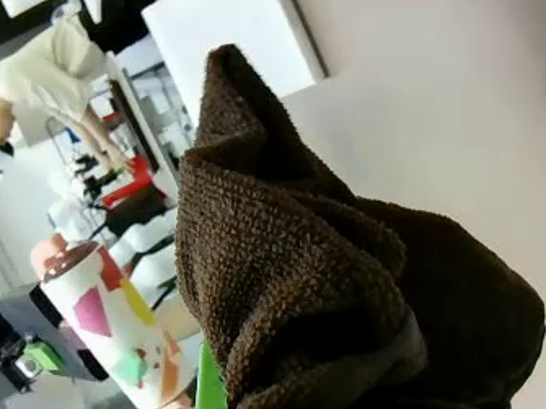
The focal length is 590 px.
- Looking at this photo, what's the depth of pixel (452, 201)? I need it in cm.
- Pixel (452, 201) appears at a camera distance of 33.9 centimetres.
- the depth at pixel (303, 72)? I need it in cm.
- From the viewpoint of this photo, pixel (303, 72) is 41.9 centimetres away.
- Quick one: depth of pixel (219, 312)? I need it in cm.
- From the viewpoint of this photo, pixel (219, 312) is 12.1 centimetres away.
